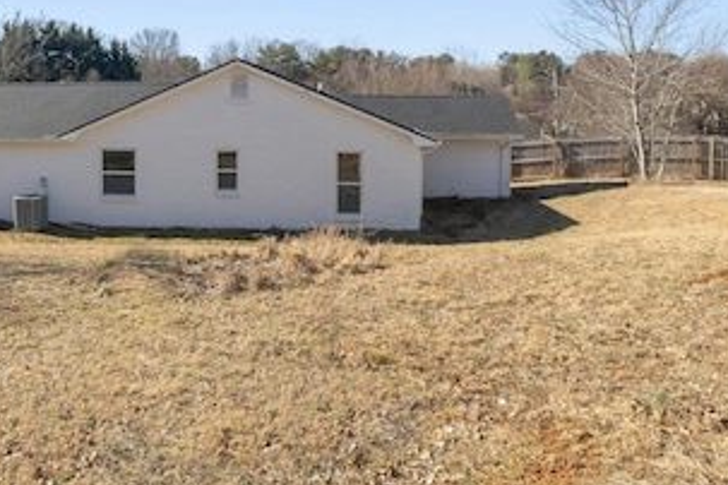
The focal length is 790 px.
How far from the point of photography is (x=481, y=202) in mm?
24087

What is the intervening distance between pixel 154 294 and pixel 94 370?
104 inches

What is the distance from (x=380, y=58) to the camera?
6118 cm

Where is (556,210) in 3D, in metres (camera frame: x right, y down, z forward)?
(4.97, -0.95, 22.20)

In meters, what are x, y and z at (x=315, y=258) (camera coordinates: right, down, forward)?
(-0.68, 0.19, 10.92)

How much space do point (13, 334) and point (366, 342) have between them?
3438 millimetres

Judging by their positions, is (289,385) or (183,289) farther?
(183,289)

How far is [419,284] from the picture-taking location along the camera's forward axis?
378 inches

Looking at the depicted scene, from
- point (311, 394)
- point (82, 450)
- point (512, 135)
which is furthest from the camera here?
point (512, 135)

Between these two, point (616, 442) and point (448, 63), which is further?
point (448, 63)

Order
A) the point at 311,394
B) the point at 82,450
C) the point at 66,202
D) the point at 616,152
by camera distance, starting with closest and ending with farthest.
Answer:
the point at 82,450, the point at 311,394, the point at 66,202, the point at 616,152

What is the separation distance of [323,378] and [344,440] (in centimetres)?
108

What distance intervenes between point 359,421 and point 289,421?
48 centimetres

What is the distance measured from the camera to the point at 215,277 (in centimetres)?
988

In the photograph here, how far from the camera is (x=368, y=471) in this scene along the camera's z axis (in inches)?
199

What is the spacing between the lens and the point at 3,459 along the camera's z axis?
5.03 metres

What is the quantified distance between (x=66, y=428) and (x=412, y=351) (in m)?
2.96

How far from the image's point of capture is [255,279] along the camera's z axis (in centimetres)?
974

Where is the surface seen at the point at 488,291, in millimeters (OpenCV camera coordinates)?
(1306, 497, 9106)

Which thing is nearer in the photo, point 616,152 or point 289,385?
point 289,385

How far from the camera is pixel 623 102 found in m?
32.2

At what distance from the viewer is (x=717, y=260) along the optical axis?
10.1m

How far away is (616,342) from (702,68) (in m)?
36.3
